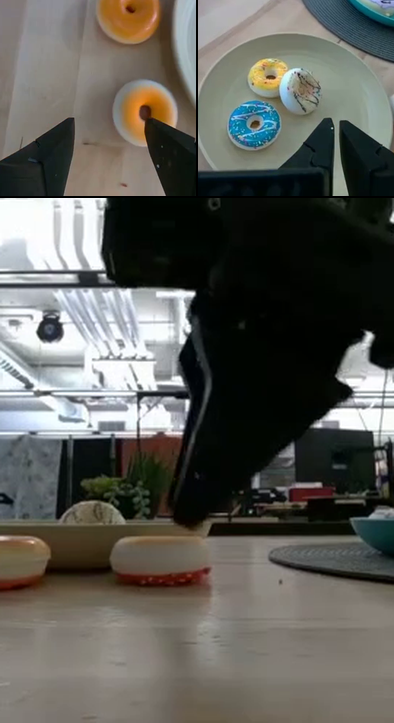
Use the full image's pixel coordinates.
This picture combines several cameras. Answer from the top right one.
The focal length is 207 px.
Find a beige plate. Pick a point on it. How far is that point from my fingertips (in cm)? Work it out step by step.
Where the fingertips would meet: pixel (339, 128), depth ≈ 11.0 cm
Beige plate: pixel (369, 97), depth ≈ 24.5 cm
Ahead = object depth − fingertip depth = 24.5 − 11.0 = 13.5 cm
Right of the fingertips ≈ 4.8 cm
Down from the fingertips ≈ -1.4 cm
Distance = √(ahead² + right² + down²) = √(13.5² + 4.8² + (-1.4)²) = 14.4 cm
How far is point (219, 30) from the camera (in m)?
0.274
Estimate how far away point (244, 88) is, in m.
0.226
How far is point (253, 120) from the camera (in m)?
0.194
